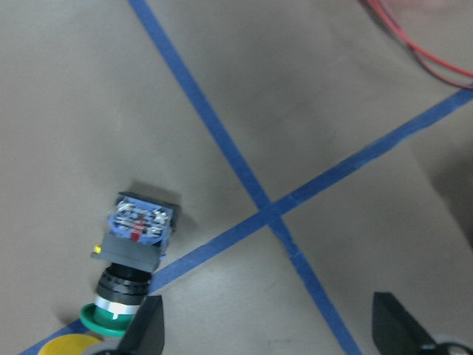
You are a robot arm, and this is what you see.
Relative to my gripper, is the yellow button at (72, 344) on the left or the right?
left
How far past the fingertips, in the pointing direction, is the yellow button at (72, 344)? A rough figure will do.
0.04 m
